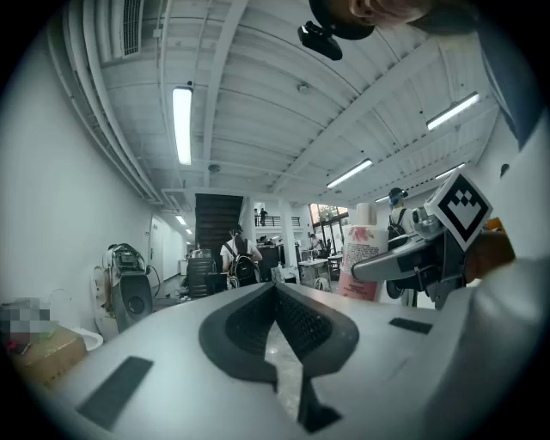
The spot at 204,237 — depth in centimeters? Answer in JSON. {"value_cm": 356}
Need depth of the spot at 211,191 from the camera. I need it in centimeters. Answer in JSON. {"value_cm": 284}
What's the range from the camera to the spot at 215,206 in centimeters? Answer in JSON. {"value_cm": 346}
